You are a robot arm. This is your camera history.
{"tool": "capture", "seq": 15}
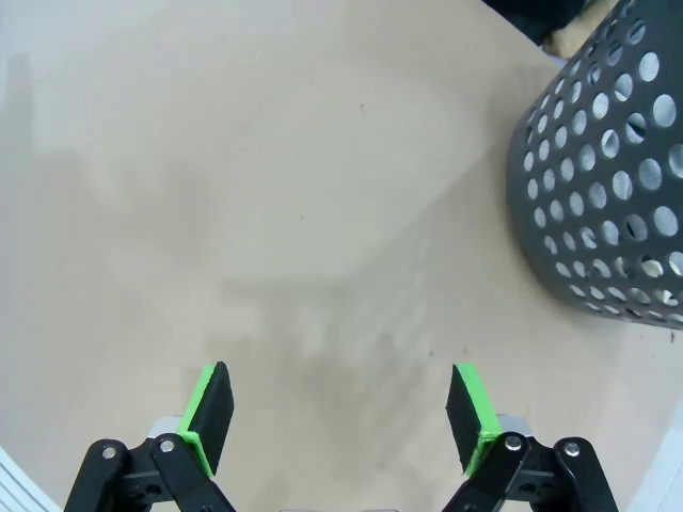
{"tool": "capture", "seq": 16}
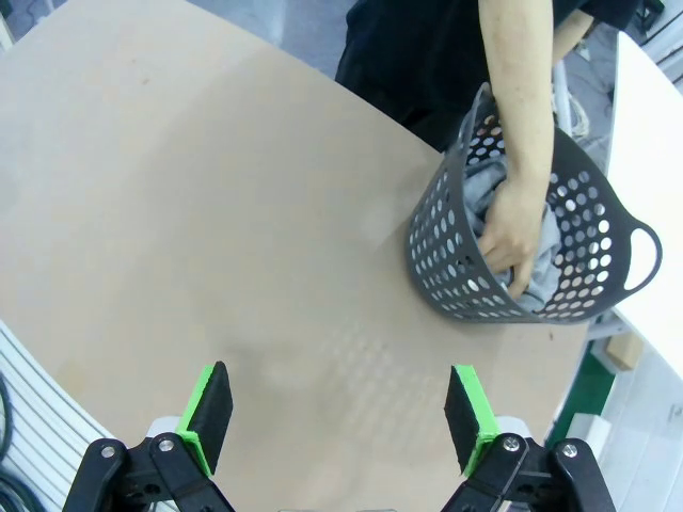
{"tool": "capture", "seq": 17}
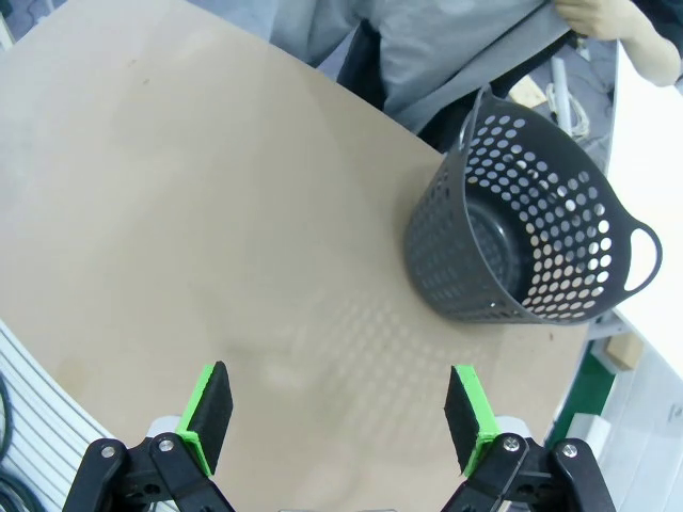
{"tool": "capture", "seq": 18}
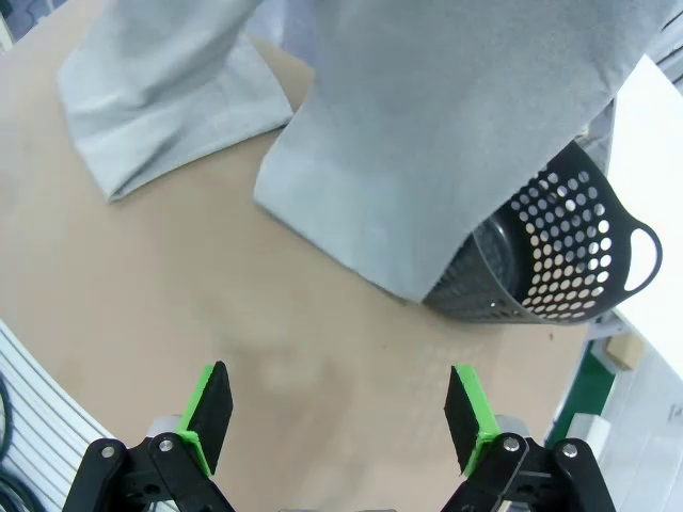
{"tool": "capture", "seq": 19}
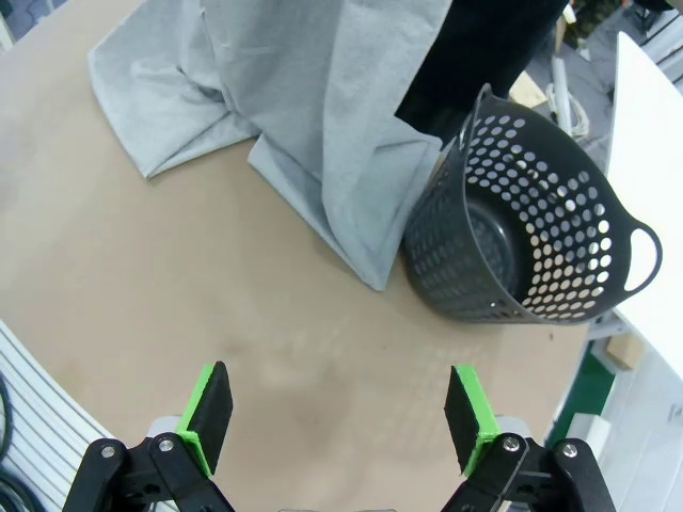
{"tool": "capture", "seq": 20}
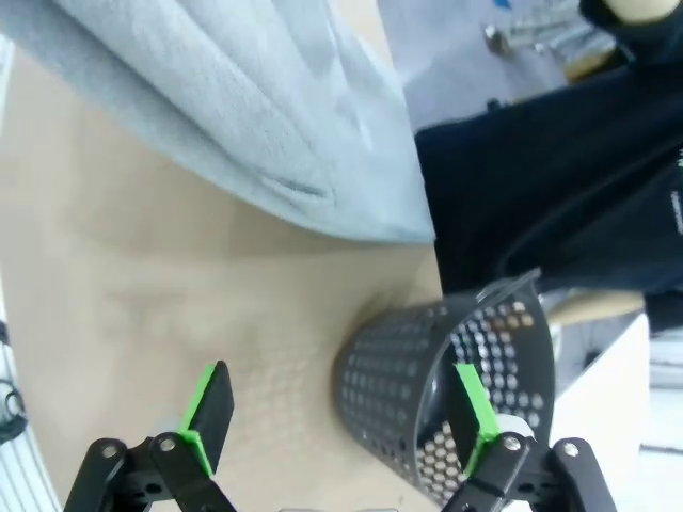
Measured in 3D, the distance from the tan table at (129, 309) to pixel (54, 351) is 9.8 cm.
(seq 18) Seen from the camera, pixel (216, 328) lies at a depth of 43.1 cm.
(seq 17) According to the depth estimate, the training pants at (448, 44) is 44.5 cm from the camera.
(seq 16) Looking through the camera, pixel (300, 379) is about 43.8 cm away.
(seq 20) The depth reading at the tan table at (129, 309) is 36.2 cm.
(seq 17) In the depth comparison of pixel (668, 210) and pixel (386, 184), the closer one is pixel (386, 184).
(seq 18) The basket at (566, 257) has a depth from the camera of 45.7 cm.
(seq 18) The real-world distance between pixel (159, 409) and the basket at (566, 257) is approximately 54.5 cm.
